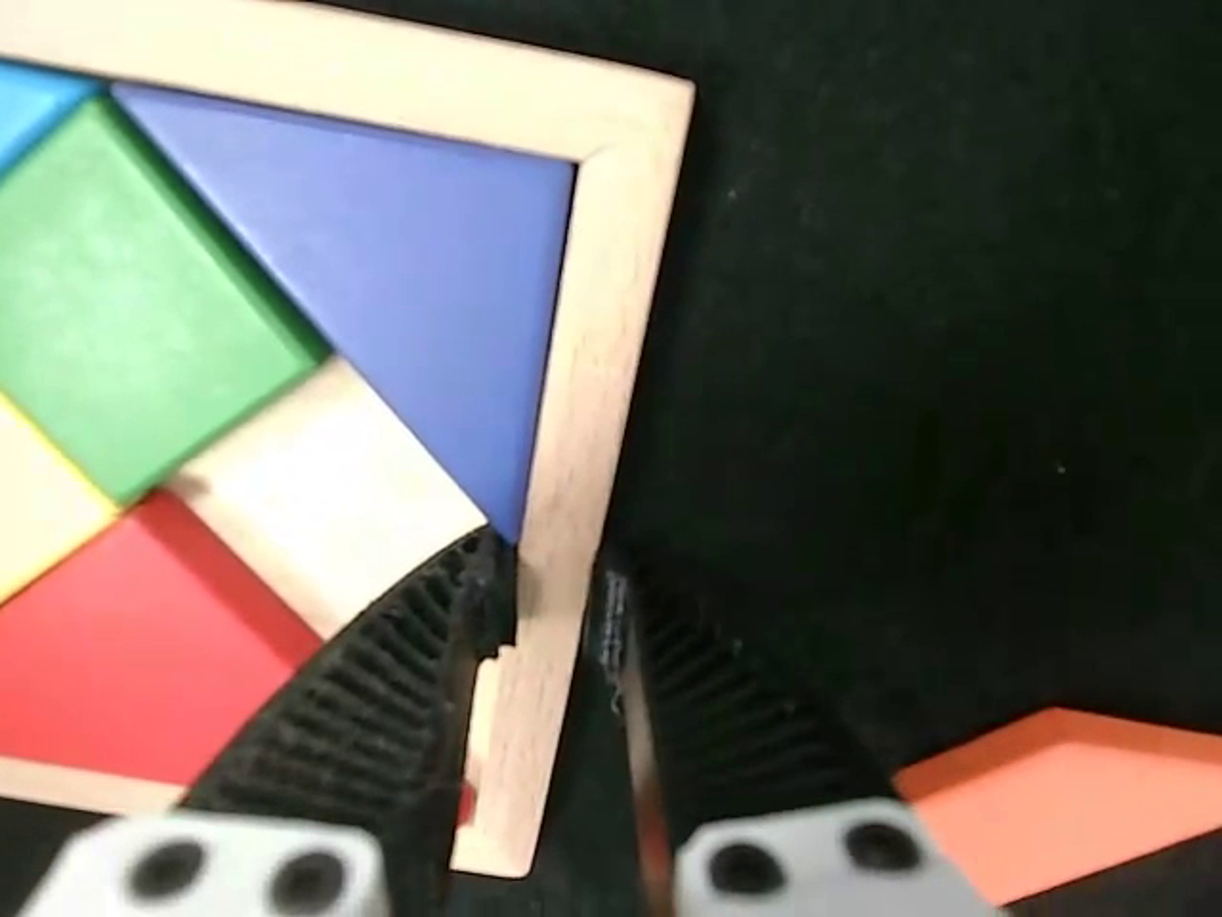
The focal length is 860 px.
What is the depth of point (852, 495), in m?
0.111
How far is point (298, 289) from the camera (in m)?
0.102
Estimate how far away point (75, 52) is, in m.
0.091
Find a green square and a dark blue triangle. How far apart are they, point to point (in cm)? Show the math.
Green square: at (123, 325), depth ~ 10.4 cm
Dark blue triangle: at (401, 256), depth ~ 10.1 cm
Gap across the image ~ 3.5 cm
Depth gap = 10.4 - 10.1 = 0.3 cm
Total distance = sqrt(gap across the image**2 + depth gap**2) = sqrt(3.5**2 + 0.3**2) = 3.5 cm
